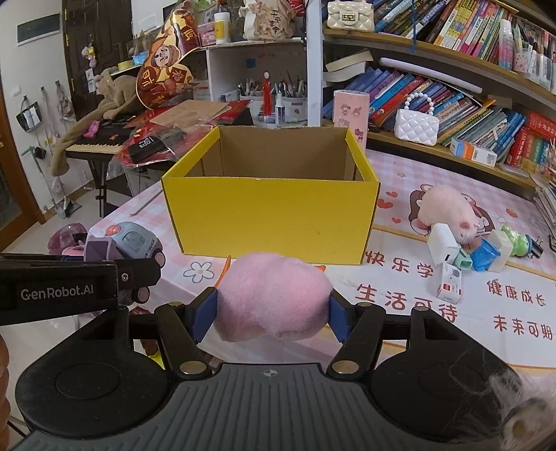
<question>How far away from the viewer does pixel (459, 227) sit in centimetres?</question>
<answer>30.7 cm</answer>
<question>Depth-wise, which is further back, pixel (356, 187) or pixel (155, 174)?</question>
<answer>pixel (155, 174)</answer>
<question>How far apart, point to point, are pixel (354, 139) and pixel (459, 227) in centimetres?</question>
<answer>20.7 cm</answer>
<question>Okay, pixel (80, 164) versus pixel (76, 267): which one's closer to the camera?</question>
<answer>pixel (76, 267)</answer>
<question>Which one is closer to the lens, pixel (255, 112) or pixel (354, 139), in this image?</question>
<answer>pixel (354, 139)</answer>
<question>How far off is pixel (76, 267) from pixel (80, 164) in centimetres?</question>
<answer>277.0 cm</answer>
